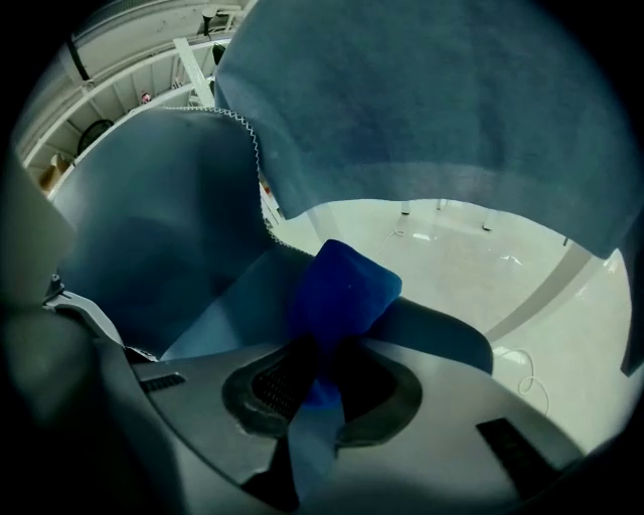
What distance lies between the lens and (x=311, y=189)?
26.8 cm

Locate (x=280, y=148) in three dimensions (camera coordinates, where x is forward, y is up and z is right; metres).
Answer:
(0.215, 0.184, -0.073)

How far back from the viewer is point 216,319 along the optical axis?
8.42 inches

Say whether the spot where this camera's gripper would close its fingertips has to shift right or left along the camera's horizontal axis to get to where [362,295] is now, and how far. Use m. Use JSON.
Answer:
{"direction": "right", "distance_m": 0.038}

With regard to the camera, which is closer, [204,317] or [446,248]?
[204,317]

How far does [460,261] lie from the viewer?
57.2 cm

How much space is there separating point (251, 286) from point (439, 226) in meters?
0.98

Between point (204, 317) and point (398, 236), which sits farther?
point (398, 236)

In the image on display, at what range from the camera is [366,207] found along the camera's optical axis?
1072 millimetres

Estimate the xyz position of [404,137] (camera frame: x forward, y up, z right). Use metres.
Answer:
(0.117, 0.121, 0.080)

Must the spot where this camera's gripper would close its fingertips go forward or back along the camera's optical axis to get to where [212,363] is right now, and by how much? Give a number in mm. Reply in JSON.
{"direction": "back", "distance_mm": 57}

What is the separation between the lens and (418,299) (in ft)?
1.77

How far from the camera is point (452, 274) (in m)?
0.55

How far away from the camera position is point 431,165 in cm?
12.3

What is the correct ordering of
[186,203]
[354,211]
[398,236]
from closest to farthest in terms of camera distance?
[186,203]
[398,236]
[354,211]

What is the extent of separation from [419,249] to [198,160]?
86.9 centimetres

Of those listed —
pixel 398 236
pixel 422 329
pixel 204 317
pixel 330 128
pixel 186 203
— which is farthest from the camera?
pixel 398 236

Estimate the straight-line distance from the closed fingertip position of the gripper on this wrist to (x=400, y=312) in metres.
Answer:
0.09

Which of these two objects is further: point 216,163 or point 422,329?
point 216,163

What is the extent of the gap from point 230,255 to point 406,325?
0.29 meters

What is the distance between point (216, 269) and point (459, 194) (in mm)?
370

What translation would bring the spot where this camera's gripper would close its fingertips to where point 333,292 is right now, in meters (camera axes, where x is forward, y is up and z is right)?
(0.017, 0.025, 0.015)

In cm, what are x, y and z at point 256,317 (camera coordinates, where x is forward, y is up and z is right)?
(19.5, -8.3, -9.5)

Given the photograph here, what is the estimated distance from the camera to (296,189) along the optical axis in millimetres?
273

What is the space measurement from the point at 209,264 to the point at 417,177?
1.096 feet

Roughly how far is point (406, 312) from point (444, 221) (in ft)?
3.09

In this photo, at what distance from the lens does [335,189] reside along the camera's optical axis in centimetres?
23.8
